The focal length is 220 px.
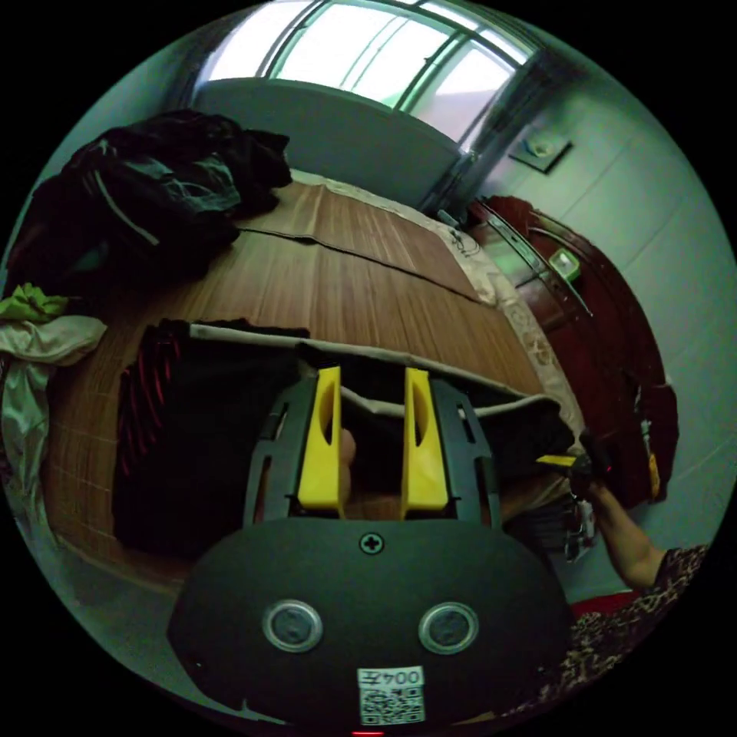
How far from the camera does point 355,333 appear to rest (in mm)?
549

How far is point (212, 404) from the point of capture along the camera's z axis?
0.30 metres

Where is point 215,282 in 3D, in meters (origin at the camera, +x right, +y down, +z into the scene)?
(-0.394, -0.236, 0.434)

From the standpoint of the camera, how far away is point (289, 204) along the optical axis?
76.3 centimetres

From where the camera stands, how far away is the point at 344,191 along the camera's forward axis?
1.13m

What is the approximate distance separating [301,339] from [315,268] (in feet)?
1.07

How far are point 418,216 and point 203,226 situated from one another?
1.62 meters

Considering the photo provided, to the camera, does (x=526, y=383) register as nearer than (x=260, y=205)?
No

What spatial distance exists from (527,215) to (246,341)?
2408mm

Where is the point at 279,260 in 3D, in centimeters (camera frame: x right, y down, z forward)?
(-27.5, -34.2, 56.0)

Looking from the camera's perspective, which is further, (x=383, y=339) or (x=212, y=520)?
(x=383, y=339)

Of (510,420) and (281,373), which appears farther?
(510,420)

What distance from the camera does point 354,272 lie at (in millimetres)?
679

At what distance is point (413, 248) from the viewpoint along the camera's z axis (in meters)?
1.02

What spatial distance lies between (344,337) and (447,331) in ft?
1.35

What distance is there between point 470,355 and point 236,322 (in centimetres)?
72.9

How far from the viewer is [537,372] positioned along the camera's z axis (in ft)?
3.24

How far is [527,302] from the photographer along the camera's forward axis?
1228mm

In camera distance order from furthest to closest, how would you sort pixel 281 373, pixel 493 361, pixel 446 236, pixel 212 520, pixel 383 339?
pixel 446 236 > pixel 493 361 > pixel 383 339 > pixel 281 373 > pixel 212 520

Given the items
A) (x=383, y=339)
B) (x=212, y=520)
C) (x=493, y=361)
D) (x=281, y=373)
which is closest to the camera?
(x=212, y=520)

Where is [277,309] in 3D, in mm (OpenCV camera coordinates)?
(-225, -160, 479)

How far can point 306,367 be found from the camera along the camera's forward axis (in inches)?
15.58

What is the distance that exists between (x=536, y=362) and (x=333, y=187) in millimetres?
1661
